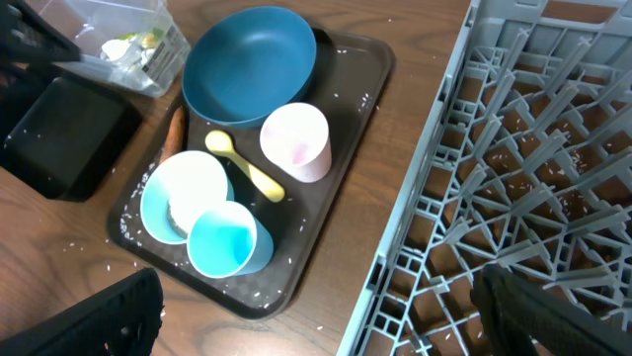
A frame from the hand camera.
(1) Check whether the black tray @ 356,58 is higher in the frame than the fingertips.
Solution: yes
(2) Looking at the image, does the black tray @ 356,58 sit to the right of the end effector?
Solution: yes
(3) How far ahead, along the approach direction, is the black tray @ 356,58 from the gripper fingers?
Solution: 17 inches
